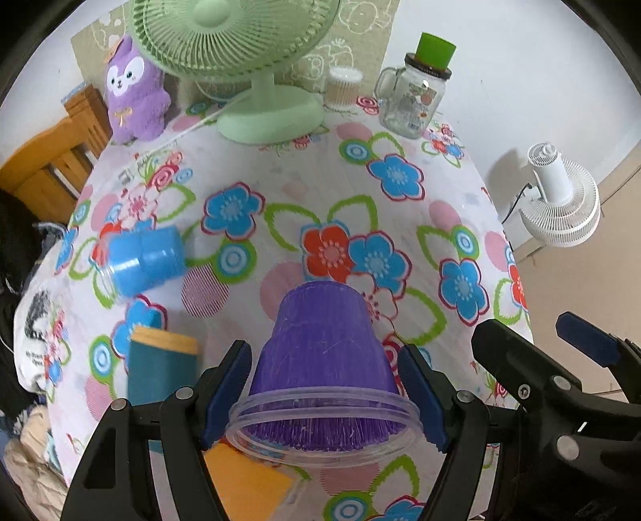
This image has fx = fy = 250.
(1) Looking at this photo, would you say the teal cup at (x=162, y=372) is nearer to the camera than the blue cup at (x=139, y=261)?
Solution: yep
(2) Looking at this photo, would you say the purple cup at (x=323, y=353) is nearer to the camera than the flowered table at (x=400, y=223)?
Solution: yep
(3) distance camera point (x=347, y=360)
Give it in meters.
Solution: 0.088 m
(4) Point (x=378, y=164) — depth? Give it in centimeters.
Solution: 31.6 cm
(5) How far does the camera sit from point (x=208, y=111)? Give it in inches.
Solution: 13.2 in
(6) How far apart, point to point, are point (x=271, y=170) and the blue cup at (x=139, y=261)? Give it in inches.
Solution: 7.7 in
